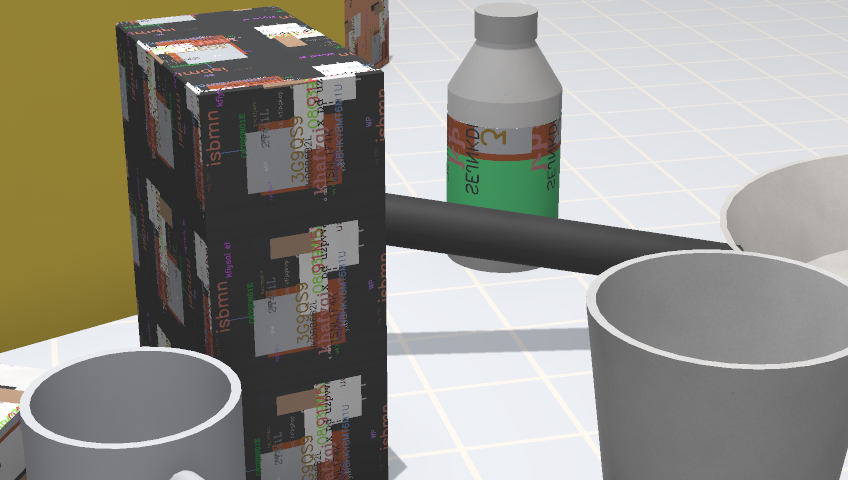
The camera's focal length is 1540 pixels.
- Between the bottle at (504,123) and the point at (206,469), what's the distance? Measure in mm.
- Approx. 319 millimeters
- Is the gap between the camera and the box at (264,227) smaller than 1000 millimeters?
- Yes
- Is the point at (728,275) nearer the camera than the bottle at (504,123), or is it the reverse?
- The point at (728,275)
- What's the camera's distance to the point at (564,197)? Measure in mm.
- Approx. 849 millimeters
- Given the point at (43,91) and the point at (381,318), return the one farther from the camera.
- The point at (43,91)
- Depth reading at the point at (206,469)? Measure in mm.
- Approx. 445 millimeters
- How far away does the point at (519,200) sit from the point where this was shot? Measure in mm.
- Approx. 737 millimeters
